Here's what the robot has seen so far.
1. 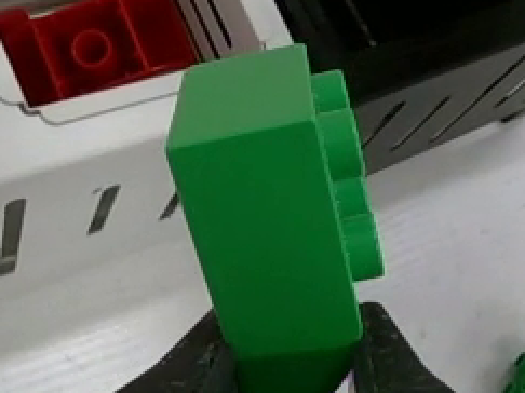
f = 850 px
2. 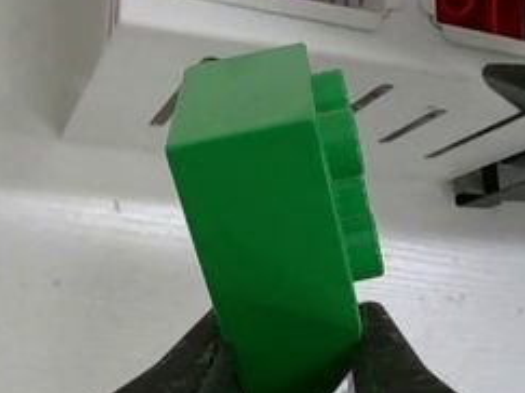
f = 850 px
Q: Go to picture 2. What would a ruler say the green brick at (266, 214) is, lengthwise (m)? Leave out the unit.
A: 0.051
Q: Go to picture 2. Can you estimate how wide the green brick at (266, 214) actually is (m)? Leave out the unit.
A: 0.024
